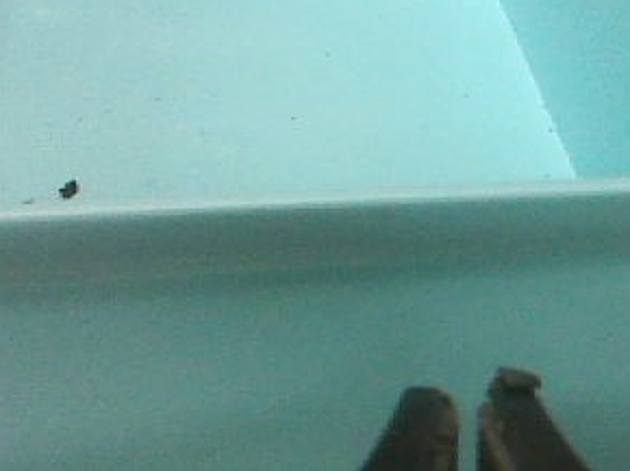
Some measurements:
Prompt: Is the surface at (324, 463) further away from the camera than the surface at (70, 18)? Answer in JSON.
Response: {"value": false}

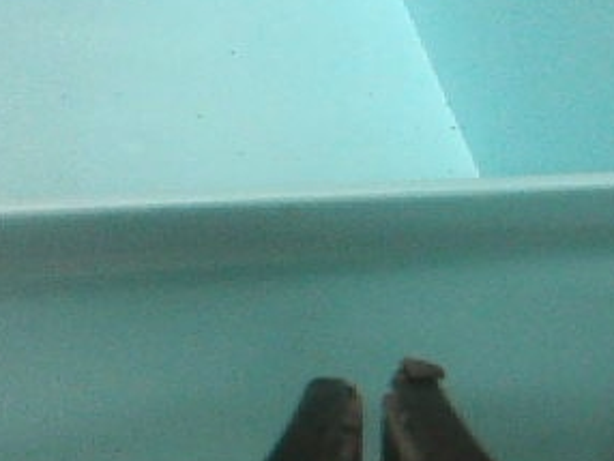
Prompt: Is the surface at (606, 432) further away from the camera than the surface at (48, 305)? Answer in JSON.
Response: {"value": true}

